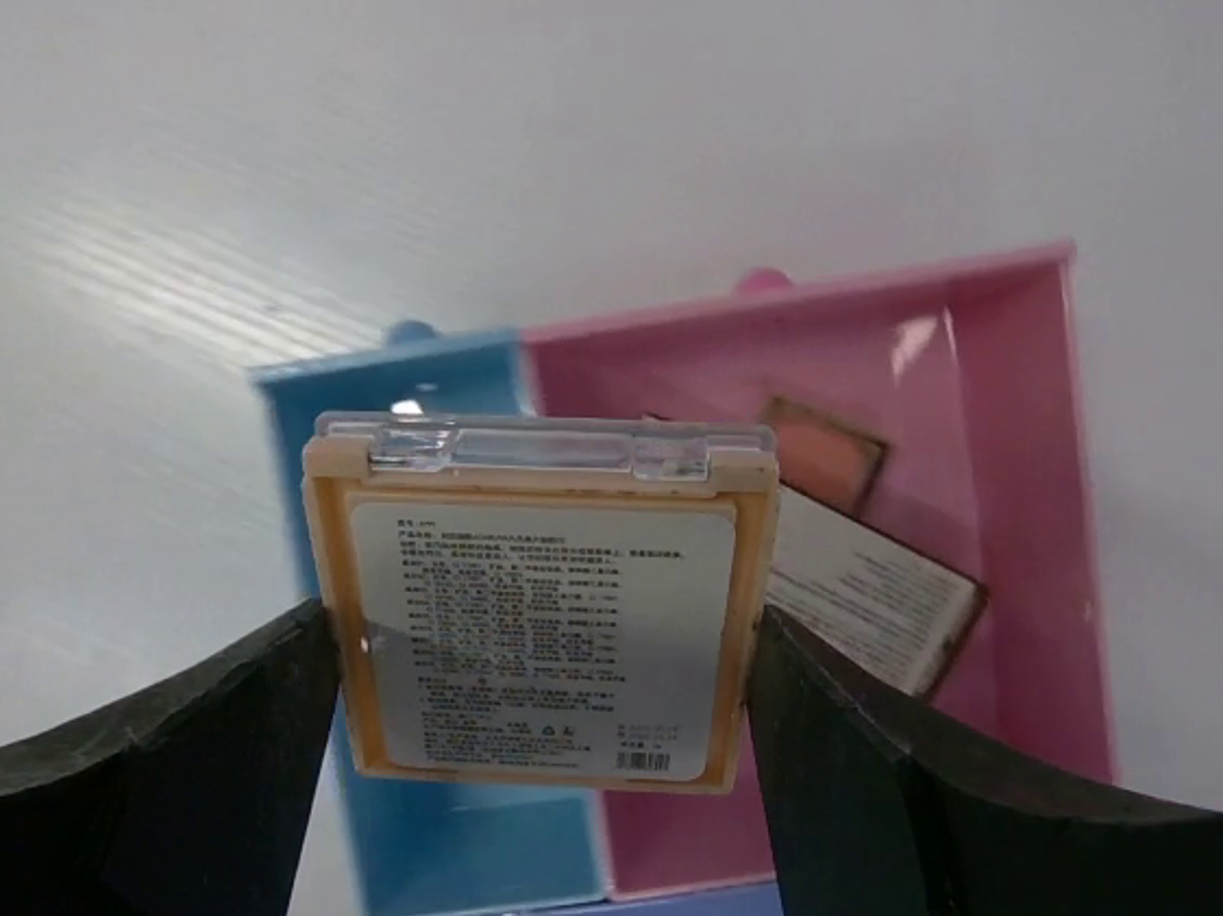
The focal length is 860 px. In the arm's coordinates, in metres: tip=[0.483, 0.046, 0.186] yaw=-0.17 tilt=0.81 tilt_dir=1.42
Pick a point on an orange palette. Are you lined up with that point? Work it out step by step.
Orange palette: pixel (545, 612)
Where the gripper would land if lowered vertically: (540, 625)
Error right in the image ≈ 0.002 m
Error up in the image ≈ 0.004 m
Image right, in the arm's axes = (cos(yaw), sin(yaw)) = (cos(-0.17), sin(-0.17)) = (0.986, -0.169)
Image up, in the arm's axes = (-sin(yaw), cos(yaw)) = (0.169, 0.986)
Move = error right × image right + error up × image up = 0.002 × (0.986, -0.169) + 0.004 × (0.169, 0.986) = (0.003, 0.004) m
Target = tip + move = (0.483, 0.046) + (0.003, 0.004) = (0.486, 0.050) m
Distance to move = √(0.003² + 0.004²) = 0.005 m
Lined up (within 0.02 m)? 0.005 < 0.02, so yes
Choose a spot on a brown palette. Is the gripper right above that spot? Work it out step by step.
Brown palette: pixel (880, 584)
Where the gripper would land if lowered vertically: (540, 625)
Error right in the image ≈ 0.102 m
Error up in the image ≈ -0.010 m (measured in the arm's xy plane; from this camera angle, the point appears above the landing spot)
Image right, in the arm's axes = (cos(yaw), sin(yaw)) = (cos(-0.17), sin(-0.17)) = (0.986, -0.169)
Image up, in the arm's axes = (-sin(yaw), cos(yaw)) = (0.169, 0.986)
Move = error right × image right + error up × image up = 0.102 × (0.986, -0.169) + (-0.010) × (0.169, 0.986) = (0.099, -0.027) m
Target = tip + move = (0.483, 0.046) + (0.099, -0.027) = (0.582, 0.019) m
Distance to move = √(0.099² + (-0.027)²) = 0.103 m
Lined up (within 0.02 m)? 0.103 ≥ 0.02, so no
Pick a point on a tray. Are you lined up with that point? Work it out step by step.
Tray: pixel (1080, 547)
Where the gripper would land if lowered vertically: (540, 625)
Error right in the image ≈ 0.145 m
Error up in the image ≈ 0.006 m
Image right, in the arm's axes = (cos(yaw), sin(yaw)) = (cos(-0.17), sin(-0.17)) = (0.986, -0.169)
Image up, in the arm's axes = (-sin(yaw), cos(yaw)) = (0.169, 0.986)
Move = error right × image right + error up × image up = 0.145 × (0.986, -0.169) + 0.006 × (0.169, 0.986) = (0.144, -0.019) m
Target = tip + move = (0.483, 0.046) + (0.144, -0.019) = (0.627, 0.027) m
Distance to move = √(0.144² + (-0.019)²) = 0.145 m
Lined up (within 0.02 m)? 0.145 ≥ 0.02, so no
